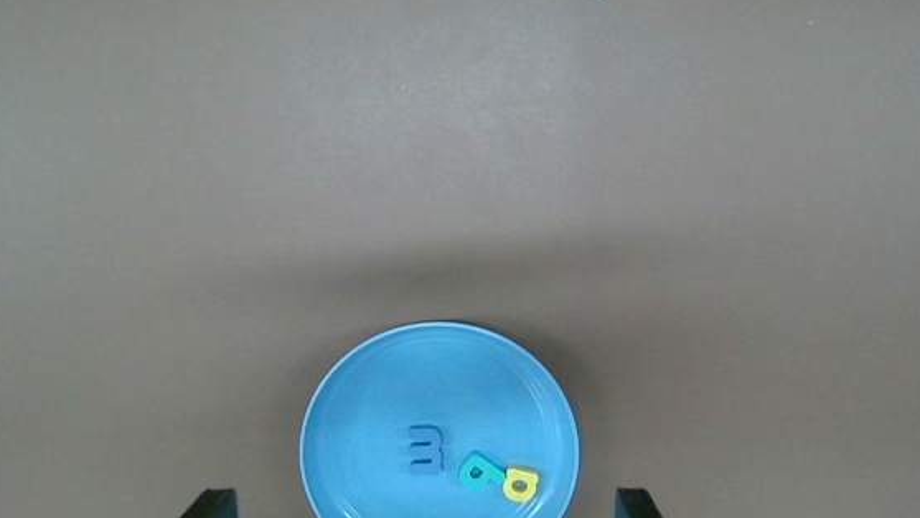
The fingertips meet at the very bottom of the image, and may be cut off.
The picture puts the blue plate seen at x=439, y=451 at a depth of 46.6 cm.
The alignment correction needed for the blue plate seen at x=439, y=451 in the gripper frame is 1.1 cm left and 10.2 cm down.
